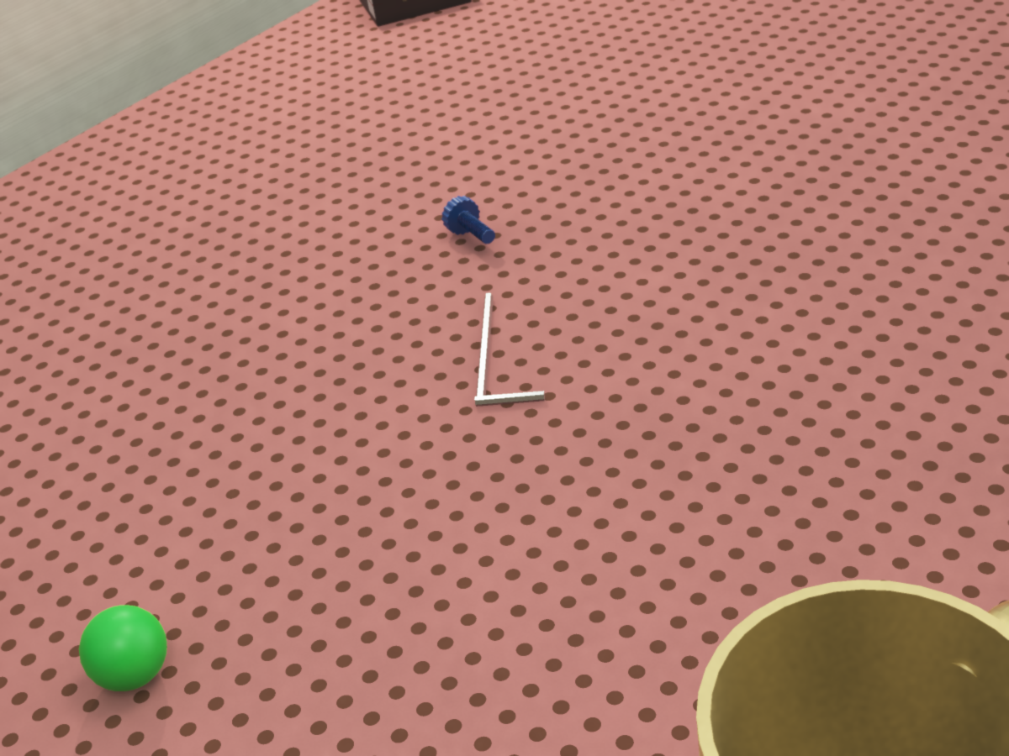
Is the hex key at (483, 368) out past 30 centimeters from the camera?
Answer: yes
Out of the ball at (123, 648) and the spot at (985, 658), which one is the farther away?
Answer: ball at (123, 648)
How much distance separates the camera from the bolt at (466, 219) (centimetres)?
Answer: 66.6
